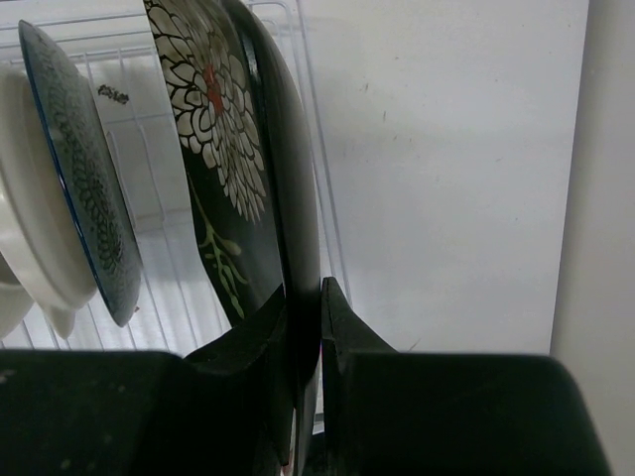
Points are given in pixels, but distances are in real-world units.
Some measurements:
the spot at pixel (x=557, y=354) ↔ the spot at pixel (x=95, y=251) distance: 23.8 in.
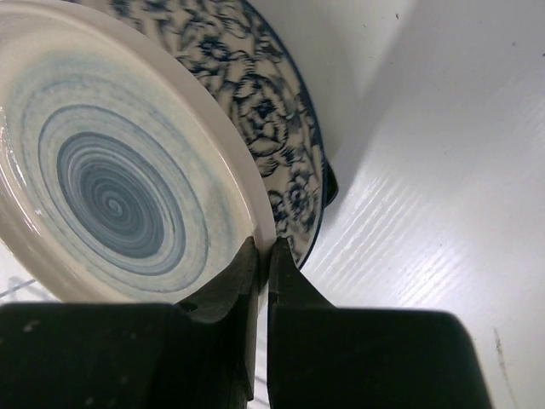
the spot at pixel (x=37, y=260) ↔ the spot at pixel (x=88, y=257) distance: 1.4 in.
